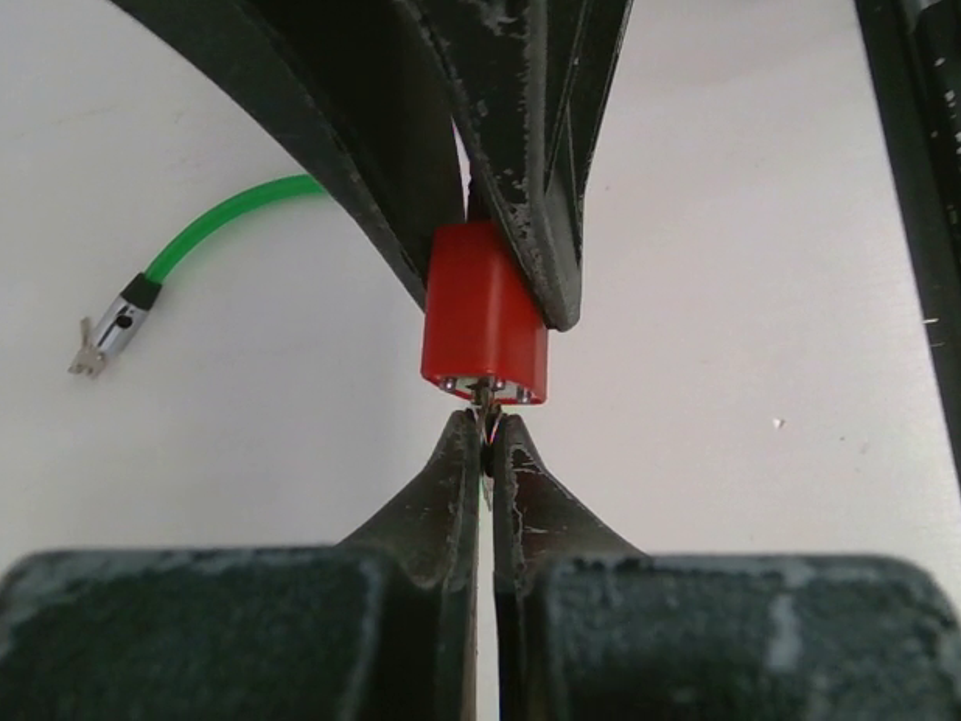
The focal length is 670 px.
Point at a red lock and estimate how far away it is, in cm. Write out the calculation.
Location: (485, 333)
Opposite edges: (484, 221), (484, 381)
Apparent size = 381 − 221 = 160 px
Physical size ≈ 3.1 cm
Distance = focal length × physical size / apparent size = 670 × 3.1 / 160 = 13.0 cm
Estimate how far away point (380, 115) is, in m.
0.117
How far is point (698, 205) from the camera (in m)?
0.354
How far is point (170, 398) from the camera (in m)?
0.445
